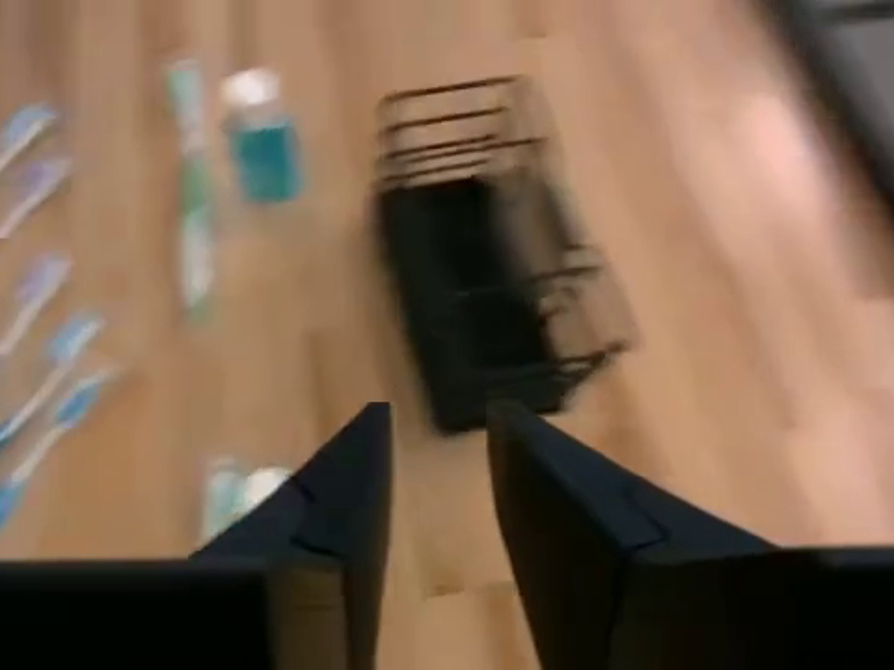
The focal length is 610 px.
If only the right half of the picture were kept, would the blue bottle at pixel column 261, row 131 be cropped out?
yes

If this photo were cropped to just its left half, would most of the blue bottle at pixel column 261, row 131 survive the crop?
yes

